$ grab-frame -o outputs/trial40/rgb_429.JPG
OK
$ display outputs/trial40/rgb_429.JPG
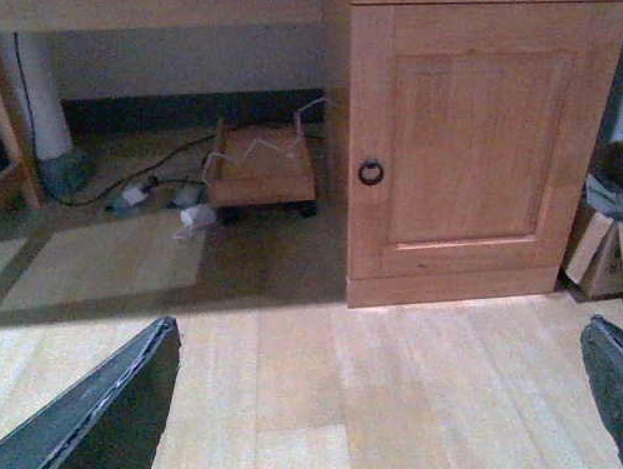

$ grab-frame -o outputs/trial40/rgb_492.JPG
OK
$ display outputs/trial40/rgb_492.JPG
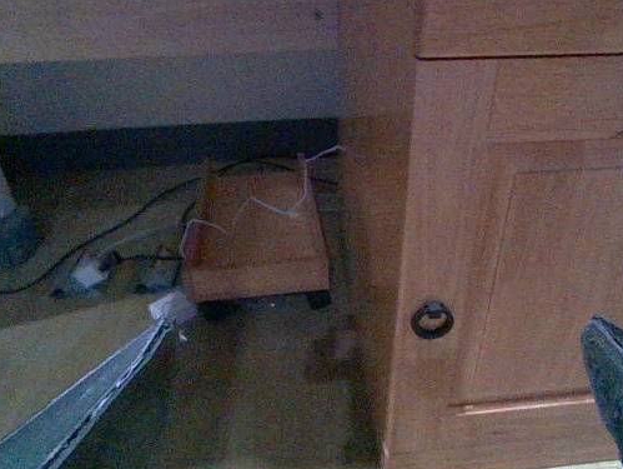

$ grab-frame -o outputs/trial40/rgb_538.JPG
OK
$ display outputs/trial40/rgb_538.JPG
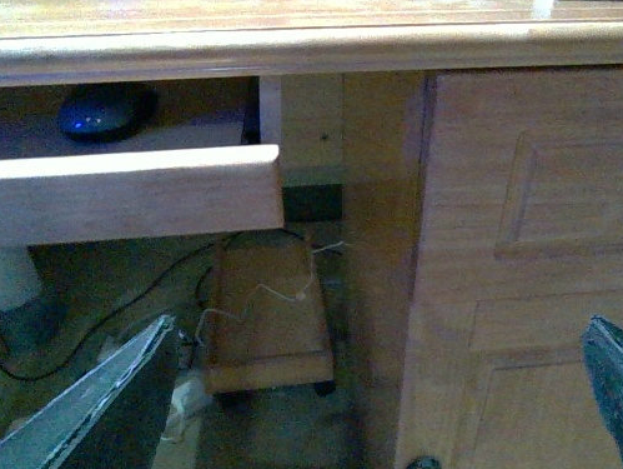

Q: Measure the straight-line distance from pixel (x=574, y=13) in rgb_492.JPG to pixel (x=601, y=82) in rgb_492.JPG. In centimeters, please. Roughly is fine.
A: 5 cm
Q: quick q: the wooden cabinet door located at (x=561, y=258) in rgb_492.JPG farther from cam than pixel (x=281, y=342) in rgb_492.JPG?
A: no
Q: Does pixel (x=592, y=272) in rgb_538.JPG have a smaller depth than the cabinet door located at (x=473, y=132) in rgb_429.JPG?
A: yes
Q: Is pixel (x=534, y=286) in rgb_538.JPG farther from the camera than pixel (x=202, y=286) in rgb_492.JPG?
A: no
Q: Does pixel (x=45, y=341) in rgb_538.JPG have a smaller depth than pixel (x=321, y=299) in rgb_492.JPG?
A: no
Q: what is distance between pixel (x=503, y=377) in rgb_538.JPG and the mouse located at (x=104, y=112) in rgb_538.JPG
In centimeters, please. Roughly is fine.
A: 42 cm
